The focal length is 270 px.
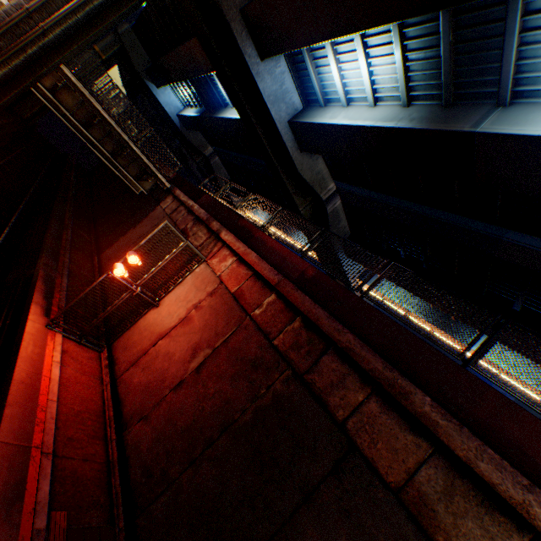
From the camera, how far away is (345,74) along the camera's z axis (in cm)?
1279

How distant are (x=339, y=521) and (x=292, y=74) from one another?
60.1 feet

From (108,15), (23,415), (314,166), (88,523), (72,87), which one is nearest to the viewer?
(88,523)

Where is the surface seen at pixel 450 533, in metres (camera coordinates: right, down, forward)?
(2.40, 3.51, 3.61)

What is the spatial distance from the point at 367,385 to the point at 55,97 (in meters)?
19.5

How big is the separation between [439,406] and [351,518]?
2.21 metres

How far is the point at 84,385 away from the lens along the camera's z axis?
25.7ft

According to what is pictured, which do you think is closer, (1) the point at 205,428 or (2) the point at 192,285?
(1) the point at 205,428

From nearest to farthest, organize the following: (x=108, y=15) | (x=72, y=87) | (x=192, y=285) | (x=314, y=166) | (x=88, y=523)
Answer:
(x=88, y=523)
(x=192, y=285)
(x=108, y=15)
(x=72, y=87)
(x=314, y=166)

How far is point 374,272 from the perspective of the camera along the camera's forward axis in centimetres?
689

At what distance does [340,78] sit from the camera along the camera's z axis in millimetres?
12875

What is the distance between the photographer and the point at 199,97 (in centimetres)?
2845

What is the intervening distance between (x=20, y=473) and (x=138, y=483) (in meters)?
2.28

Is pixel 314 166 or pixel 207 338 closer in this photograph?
pixel 207 338

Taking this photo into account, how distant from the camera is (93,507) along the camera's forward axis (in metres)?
5.56

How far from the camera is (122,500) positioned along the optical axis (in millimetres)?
5965

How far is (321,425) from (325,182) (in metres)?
17.7

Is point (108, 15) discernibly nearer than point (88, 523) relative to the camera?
No

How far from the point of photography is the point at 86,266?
14070mm

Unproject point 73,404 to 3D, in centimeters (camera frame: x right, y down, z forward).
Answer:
(-513, 350, 707)

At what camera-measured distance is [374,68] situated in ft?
37.0

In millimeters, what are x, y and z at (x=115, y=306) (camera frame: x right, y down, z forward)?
(-5380, 1246, 9383)

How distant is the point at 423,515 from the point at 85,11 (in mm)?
17924
